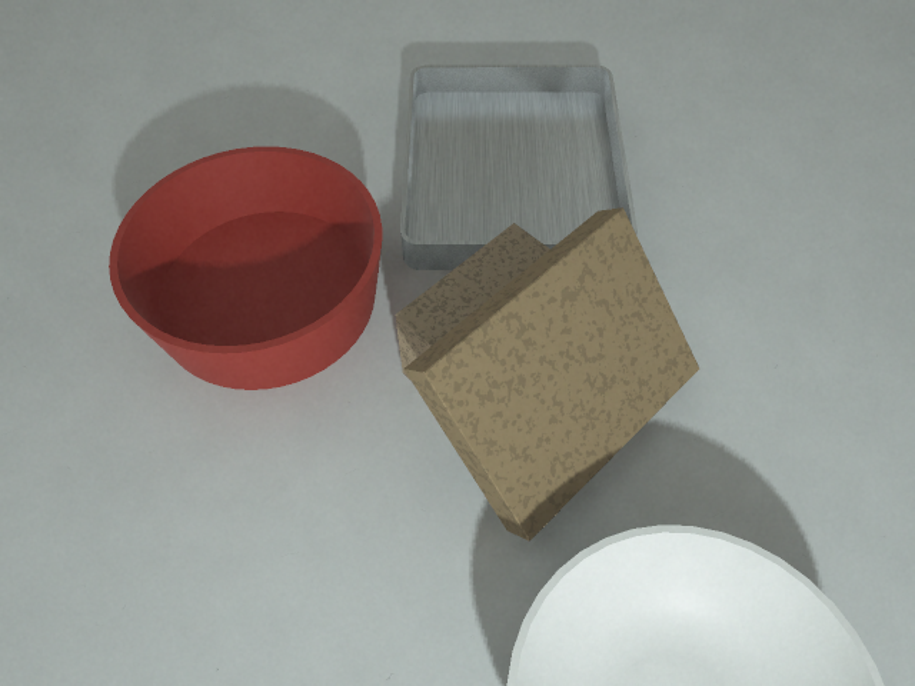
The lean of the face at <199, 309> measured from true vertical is 90 deg.
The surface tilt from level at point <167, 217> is 80 deg.
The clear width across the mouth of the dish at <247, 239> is 0.121 meters.
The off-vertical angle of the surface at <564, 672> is 51 deg.
